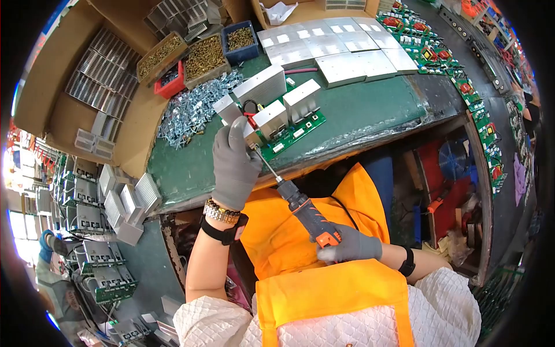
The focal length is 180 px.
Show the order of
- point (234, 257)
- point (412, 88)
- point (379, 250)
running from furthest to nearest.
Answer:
point (234, 257), point (412, 88), point (379, 250)

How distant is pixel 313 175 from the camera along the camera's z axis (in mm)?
921

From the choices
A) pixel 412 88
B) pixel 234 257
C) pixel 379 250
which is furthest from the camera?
pixel 234 257

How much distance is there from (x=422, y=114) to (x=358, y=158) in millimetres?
712

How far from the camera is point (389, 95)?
361 millimetres

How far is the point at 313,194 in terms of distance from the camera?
93.8cm

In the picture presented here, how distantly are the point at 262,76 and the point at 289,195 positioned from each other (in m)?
0.230

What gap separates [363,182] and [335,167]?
0.458 metres

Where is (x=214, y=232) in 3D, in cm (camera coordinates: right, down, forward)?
(-11.4, 11.7, 29.2)

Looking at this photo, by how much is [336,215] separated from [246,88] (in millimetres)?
391

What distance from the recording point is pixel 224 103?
30.9 centimetres

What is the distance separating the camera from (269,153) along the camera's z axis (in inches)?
14.54

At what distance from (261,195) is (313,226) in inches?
9.36

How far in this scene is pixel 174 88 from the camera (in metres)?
0.401

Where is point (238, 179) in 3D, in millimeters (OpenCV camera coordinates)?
(-65, 21, 289)

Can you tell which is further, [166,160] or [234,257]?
[234,257]

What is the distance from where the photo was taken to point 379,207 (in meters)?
0.422

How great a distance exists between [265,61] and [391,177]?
502 millimetres

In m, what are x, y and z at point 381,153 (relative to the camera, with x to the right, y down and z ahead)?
(0.730, -0.096, 1.090)

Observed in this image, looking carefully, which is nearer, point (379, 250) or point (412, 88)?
point (379, 250)

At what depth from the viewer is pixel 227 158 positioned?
0.282 meters

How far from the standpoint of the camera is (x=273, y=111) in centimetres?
29.6

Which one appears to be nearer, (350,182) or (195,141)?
(195,141)
